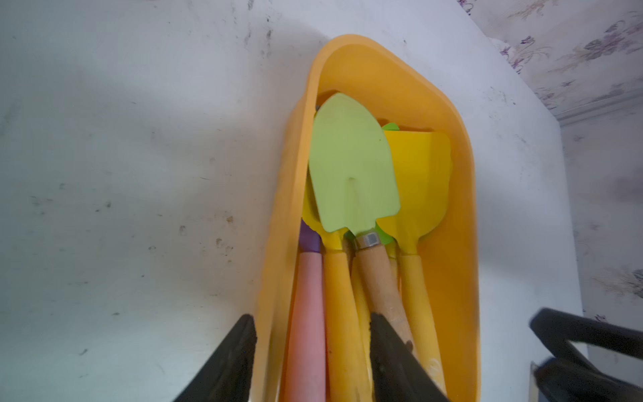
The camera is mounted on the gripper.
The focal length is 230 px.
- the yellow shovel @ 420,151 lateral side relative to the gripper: right
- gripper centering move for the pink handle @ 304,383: left 0.8cm / down 6.8cm
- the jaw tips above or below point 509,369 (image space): above
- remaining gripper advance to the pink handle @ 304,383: 1.2cm
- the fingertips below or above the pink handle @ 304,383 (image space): above
